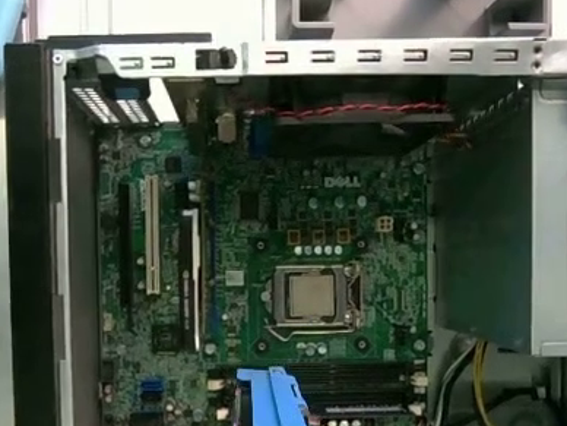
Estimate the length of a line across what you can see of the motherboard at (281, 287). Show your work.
Physical span ≈ 24.3 cm
Opposite edges: (101, 290), (427, 286)
Span in pixels = sqrt((427 - 101)^2 + (290 - 286)^2) = 326 px
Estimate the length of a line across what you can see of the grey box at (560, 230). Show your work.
Physical span ≈ 13.7 cm
Opposite edges: (558, 82), (563, 355)
Span in pixels = sqrt((563 - 558)^2 + (355 - 82)^2) = 273 px
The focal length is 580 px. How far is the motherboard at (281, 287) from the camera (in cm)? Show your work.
Distance = focal length * physical span / span in pixels = 580 * 24.3 / 326 = 43.2 cm
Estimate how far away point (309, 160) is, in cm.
42.8
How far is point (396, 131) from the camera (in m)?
0.33
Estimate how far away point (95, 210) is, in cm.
41.9
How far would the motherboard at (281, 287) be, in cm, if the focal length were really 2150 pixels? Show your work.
Distance = focal length * physical span / span in pixels = 2150 * 24.3 / 326 = 160.3 cm
